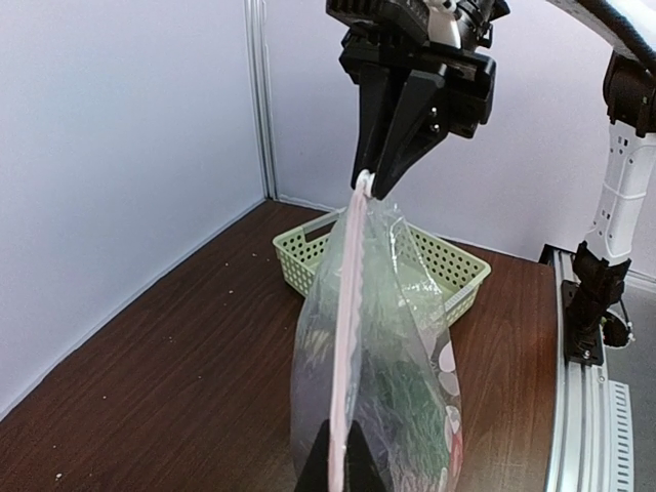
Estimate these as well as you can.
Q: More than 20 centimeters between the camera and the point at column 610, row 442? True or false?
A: True
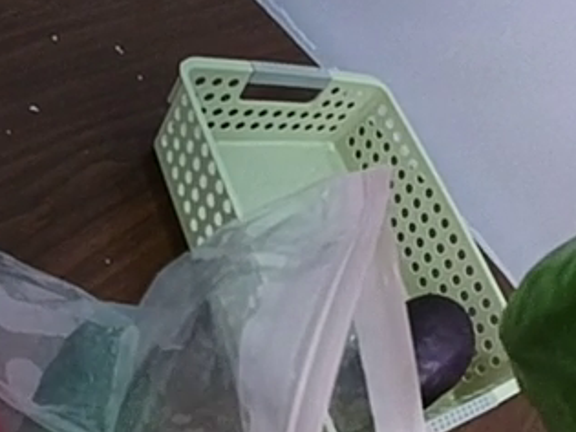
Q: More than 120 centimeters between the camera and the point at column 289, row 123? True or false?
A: False
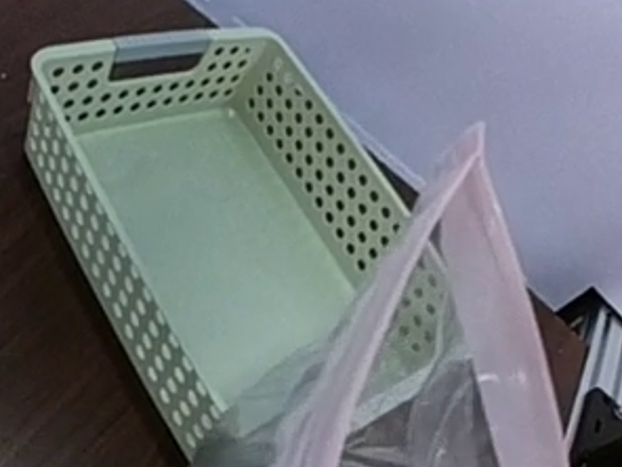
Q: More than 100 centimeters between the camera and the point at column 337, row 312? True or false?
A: False
